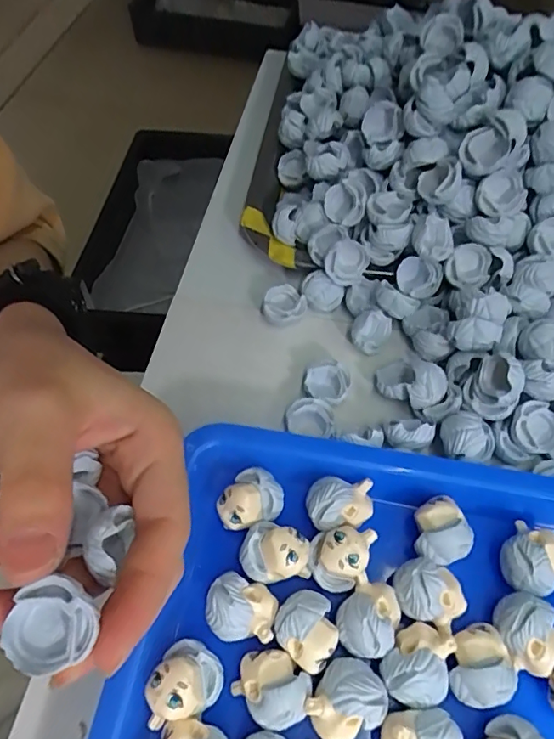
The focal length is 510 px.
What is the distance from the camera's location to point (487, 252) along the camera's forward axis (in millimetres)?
265

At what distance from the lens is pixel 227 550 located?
0.23 metres

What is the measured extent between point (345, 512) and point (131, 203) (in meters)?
0.79

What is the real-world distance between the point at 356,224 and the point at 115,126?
162.9cm

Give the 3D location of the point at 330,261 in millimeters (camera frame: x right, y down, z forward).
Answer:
(28, -58, 273)

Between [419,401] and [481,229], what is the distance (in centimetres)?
9.2

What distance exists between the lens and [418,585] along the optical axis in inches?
7.76

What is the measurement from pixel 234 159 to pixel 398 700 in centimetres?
32.5

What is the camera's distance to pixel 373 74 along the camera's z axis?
31.3 cm

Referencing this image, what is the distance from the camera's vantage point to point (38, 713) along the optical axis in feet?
0.65

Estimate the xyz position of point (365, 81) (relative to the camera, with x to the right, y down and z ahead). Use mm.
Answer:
(54, -176, 313)

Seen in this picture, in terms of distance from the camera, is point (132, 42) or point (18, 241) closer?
point (18, 241)

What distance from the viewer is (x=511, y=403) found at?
23.3 cm

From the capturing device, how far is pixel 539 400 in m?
0.23

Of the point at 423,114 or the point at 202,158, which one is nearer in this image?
the point at 423,114

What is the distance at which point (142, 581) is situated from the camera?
144mm

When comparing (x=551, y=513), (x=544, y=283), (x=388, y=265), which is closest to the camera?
(x=551, y=513)

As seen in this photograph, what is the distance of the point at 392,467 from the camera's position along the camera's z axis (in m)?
0.22

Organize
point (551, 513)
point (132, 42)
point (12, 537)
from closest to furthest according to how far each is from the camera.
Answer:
1. point (12, 537)
2. point (551, 513)
3. point (132, 42)

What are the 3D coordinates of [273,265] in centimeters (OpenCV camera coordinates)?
(-0.2, -6.2, 30.7)

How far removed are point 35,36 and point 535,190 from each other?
191.7 centimetres

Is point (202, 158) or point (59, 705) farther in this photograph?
point (202, 158)
